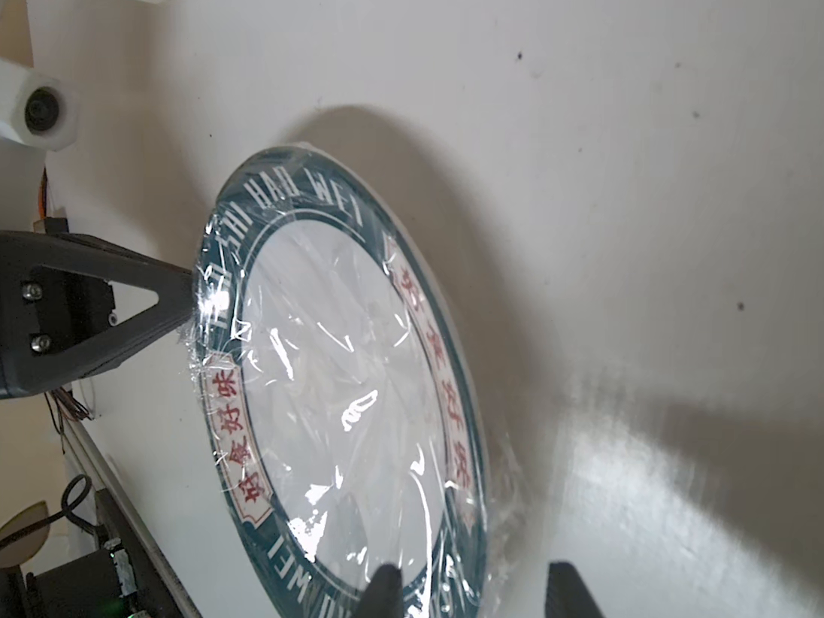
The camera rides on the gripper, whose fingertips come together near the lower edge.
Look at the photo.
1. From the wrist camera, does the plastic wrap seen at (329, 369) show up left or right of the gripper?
left
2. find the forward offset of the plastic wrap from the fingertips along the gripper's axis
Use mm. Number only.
90
